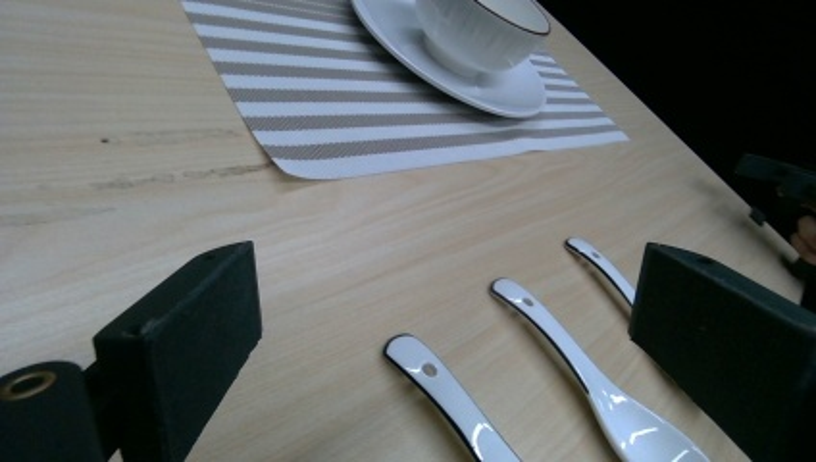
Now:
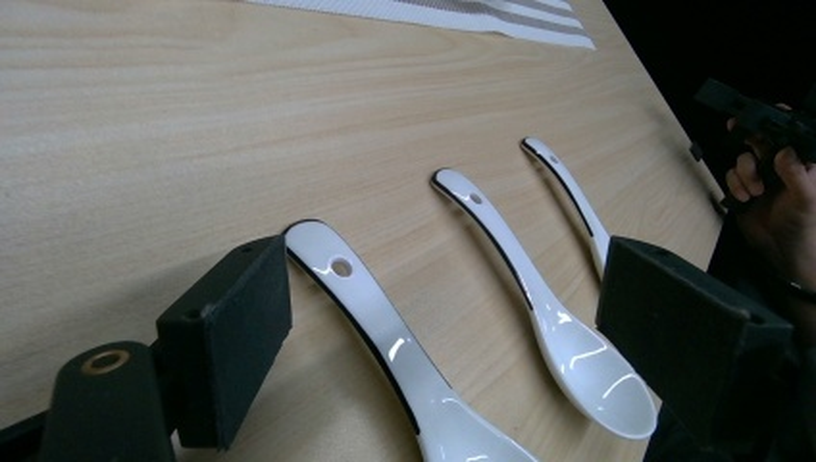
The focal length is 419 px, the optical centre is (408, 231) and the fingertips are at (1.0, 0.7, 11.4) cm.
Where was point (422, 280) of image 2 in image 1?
[491, 374]
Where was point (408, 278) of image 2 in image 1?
[479, 373]
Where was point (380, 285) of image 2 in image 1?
[458, 381]
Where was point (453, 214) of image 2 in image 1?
[511, 316]
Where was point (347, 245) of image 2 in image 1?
[431, 351]
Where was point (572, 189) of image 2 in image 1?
[616, 279]
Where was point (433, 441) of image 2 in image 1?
out of view
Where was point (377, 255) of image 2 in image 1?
[454, 357]
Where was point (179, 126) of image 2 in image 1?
[312, 277]
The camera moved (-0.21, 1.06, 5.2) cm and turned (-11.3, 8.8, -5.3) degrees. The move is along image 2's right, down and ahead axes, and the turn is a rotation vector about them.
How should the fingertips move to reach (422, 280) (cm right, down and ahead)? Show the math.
Match in image 1: (491, 374)
Lens distortion: small
Corrected for the turn = (491, 374) rotated by (11.3, -8.8, 5.3) degrees = (414, 289)
Disparity in y = 289 - 280 = 9 px, too small to triangulate
Estimated depth ≈ 15.5 cm
Right of the camera = (x - centre x) × depth / focal length = (422 - 408) × 15.5 / 419 = 0.5 cm
Down from the camera = (y - centre y) × depth / focal length = (280 - 231) × 15.5 / 419 = 1.8 cm
From the fingertips = (right, down, depth) - fingertips = (0.5, 1.8, 15.5) - (1.0, 0.7, 11.4) = (-0.5, 1.1, 4.1) cm
Between the fingers? no
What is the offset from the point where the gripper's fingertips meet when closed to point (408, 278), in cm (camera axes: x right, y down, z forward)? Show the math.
Match in image 1: (479, 373)
Lens distortion: small
Corrected for the turn = (479, 373) rotated by (11.3, -8.8, 5.3) degrees = (403, 287)
Disparity in y = 287 - 278 = 9 px, too small to triangulate
Estimated depth ≈ 15.2 cm
Right of the camera = (x - centre x) × depth / focal length = (408 - 408) × 15.2 / 419 = 0.0 cm
Down from the camera = (y - centre y) × depth / focal length = (278 - 231) × 15.2 / 419 = 1.7 cm
From the fingertips = (right, down, depth) - fingertips = (0.0, 1.7, 15.2) - (1.0, 0.7, 11.4) = (-1.0, 1.0, 3.8) cm
Between the fingers? no
